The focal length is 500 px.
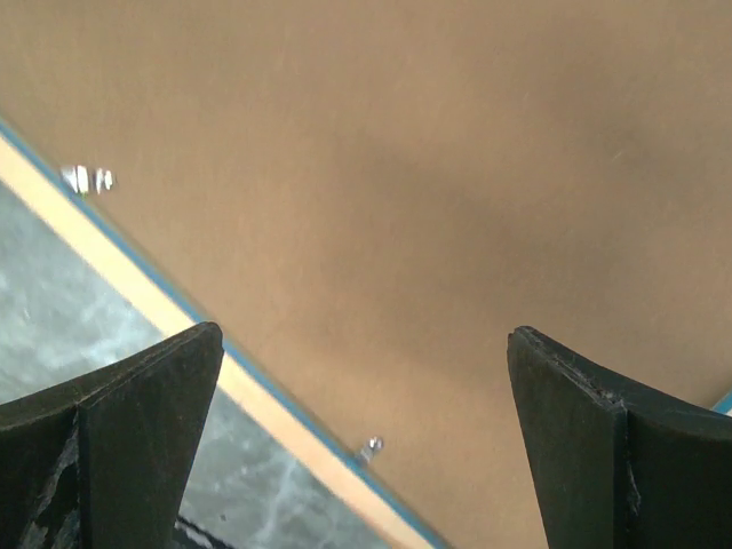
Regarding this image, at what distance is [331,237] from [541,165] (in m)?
0.107

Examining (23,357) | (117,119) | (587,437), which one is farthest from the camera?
(23,357)

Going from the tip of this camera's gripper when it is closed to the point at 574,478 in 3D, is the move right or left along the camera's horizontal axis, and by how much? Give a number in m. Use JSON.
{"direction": "right", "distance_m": 0.041}

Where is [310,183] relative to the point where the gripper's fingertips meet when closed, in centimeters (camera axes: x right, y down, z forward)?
(-2.5, -6.0, 8.2)

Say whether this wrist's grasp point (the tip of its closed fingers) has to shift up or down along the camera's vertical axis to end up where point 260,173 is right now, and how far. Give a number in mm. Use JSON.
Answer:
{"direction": "up", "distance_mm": 65}

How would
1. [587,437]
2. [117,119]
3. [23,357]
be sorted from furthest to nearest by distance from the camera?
[23,357] → [117,119] → [587,437]

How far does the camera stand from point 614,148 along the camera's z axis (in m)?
0.238

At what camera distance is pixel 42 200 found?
0.732 feet

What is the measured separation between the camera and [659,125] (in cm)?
23.8

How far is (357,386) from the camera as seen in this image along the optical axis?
0.808 feet

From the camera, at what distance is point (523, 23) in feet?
0.747

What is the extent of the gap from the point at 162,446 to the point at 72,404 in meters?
0.030

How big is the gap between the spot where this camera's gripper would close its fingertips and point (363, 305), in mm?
91

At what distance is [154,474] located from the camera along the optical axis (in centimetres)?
10.7

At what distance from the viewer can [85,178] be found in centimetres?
22.7

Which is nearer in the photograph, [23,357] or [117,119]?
[117,119]

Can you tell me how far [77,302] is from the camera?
0.243 metres

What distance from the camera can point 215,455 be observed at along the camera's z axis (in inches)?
10.16

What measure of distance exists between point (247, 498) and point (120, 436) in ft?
0.624

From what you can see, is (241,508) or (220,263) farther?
(241,508)

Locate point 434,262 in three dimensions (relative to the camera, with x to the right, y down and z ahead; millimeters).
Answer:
(33, -6, 240)

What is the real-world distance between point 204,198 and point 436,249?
0.111 metres

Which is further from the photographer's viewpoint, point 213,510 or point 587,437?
point 213,510

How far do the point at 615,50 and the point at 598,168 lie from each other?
0.056 metres

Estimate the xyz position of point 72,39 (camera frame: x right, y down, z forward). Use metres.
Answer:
(-0.128, -0.102, 0.218)

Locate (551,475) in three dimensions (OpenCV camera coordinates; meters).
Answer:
(0.041, 0.044, 0.108)

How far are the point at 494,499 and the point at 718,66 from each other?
247 millimetres
